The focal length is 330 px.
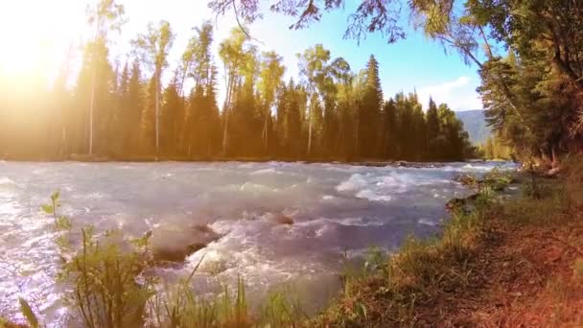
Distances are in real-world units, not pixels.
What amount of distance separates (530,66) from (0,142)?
45.2 meters

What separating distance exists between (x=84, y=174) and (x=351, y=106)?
40600mm

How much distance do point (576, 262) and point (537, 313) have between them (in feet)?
2.56

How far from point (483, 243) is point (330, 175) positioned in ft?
37.8

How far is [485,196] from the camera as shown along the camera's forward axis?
22.1ft

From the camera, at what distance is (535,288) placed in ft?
9.78

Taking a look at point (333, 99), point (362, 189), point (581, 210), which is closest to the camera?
point (581, 210)

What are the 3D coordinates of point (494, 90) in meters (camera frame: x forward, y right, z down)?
(21.23, 13.18, -4.77)

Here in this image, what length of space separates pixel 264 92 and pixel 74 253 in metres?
37.5

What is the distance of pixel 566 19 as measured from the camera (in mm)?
6309

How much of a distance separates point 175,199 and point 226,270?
517cm

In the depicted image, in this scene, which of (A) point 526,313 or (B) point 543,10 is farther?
(B) point 543,10

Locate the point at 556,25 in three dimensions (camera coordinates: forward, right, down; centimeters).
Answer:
(661, 536, -280)

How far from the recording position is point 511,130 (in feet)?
78.3

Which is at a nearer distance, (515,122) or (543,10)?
(543,10)

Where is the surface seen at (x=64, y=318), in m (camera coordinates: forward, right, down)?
(2.95, -2.04, 1.40)

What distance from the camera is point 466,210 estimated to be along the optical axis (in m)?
6.93

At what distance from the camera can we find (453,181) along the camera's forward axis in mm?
14414

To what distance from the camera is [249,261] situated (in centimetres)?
458

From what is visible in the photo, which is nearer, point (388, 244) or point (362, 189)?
point (388, 244)

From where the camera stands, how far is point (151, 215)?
6.93m

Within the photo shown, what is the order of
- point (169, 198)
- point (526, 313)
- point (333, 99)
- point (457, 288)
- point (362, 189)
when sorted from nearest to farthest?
point (526, 313) < point (457, 288) < point (169, 198) < point (362, 189) < point (333, 99)

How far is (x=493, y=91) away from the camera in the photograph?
22.3 m
